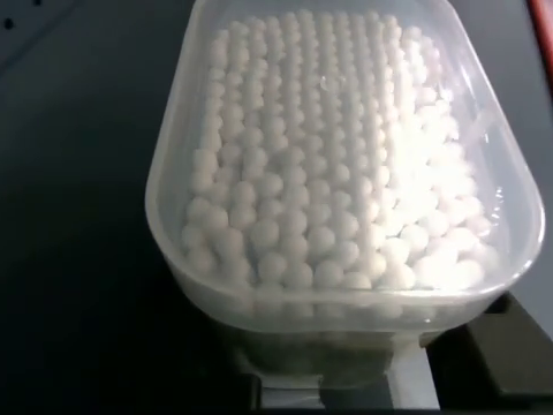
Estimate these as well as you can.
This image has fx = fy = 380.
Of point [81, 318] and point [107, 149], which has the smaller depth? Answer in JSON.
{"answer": "point [81, 318]"}

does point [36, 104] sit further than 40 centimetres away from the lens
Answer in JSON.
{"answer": false}

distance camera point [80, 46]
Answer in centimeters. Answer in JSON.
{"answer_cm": 21.4}

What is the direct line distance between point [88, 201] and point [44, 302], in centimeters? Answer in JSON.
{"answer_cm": 4.5}

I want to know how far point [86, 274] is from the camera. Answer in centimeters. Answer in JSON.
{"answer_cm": 14.6}

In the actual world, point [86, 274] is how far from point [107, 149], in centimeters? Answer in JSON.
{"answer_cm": 6.3}

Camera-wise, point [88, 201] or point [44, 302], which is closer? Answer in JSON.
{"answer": "point [44, 302]"}

